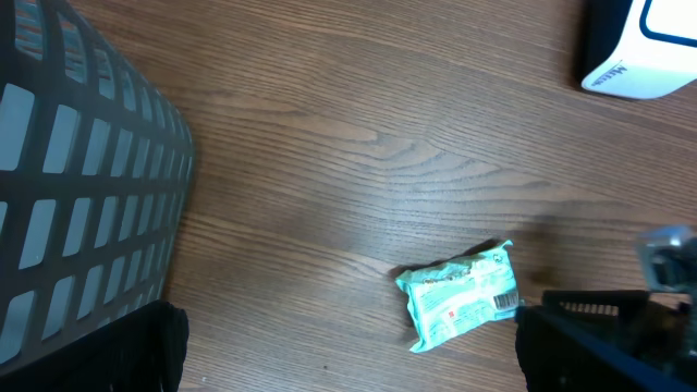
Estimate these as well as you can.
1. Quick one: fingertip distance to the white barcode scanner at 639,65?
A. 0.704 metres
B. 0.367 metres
B
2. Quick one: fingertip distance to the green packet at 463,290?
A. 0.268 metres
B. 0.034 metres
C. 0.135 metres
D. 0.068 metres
A
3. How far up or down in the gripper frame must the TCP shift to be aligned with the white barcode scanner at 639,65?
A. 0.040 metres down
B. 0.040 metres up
B
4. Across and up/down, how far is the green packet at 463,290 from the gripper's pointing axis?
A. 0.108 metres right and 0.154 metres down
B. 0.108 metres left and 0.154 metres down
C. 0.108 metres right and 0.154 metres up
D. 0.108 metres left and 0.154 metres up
A
